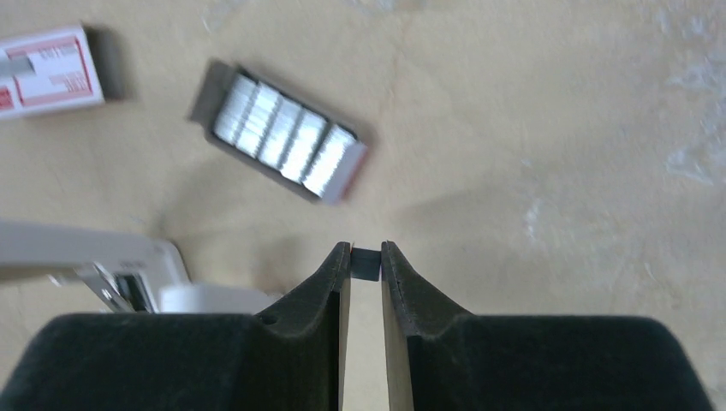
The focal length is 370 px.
Is the camera closer to the spot at x=297, y=39 than to the spot at x=16, y=224? nope
Is the camera closer to the spot at x=0, y=282 than to the spot at x=494, y=30? yep
Guess how far the spot at x=229, y=101 is from the lens. Tell me briefly. Around 18.8 cm.
Tell me the distance between the camera and the spot at x=425, y=174. Tell me briefly. About 19.1 cm.
how far away is the spot at x=425, y=174 from the spot at x=297, y=39
Tell me briefly. I'd say 9.3 cm.
Is the spot at x=238, y=143 at less than 40 cm from the camera? yep
